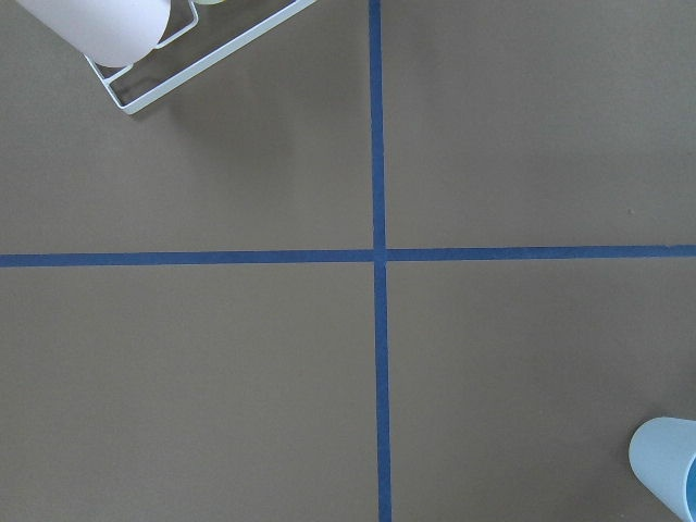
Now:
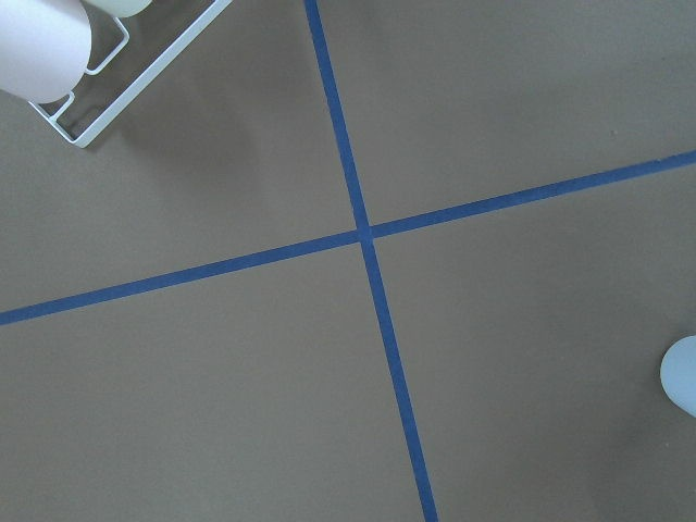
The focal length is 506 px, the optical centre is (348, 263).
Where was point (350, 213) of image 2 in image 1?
[370, 232]
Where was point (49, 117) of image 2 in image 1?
[104, 79]
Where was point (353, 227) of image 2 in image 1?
[370, 247]
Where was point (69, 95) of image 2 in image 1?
[129, 63]
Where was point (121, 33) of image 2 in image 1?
[191, 16]
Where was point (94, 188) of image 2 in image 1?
[131, 155]
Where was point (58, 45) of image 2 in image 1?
[138, 16]
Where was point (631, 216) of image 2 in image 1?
[631, 293]
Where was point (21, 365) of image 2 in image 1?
[21, 309]
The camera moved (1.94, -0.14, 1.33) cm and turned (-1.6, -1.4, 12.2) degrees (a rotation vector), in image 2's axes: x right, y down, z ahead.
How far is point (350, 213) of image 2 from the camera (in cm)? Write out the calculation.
Same point in image 1: (370, 232)
Lens distortion: small
With the camera's turn undone = (370, 232) rotated by (1.6, 1.4, -12.2) degrees = (374, 213)
Parallax in x = 374 - 350 = 24 px
Pixels from centre = 374 - 348 = 26 px
Depth = (focal length * move right - pixels from centre * move ahead) / parallax = (506 * 1.94 - 26 * 1.33) / 24 = (981.64 - 34.58) / 24 = 947.06 / 24 = 39.5 cm
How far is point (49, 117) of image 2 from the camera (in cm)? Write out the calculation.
Same point in image 1: (104, 79)
Lens distortion: small
With the camera's turn undone = (104, 79) rotated by (1.6, 1.4, -12.2) degrees = (82, 120)
Parallax in x = 82 - 49 = 33 px
Pixels from centre = 82 - 348 = -266 px
Depth = (focal length * move right - pixels from centre * move ahead) / parallax = (506 * 1.94 - (-266) * 1.33) / 33 = (981.64 - (-353.78)) / 33 = 1335.42 / 33 = 40.5 cm
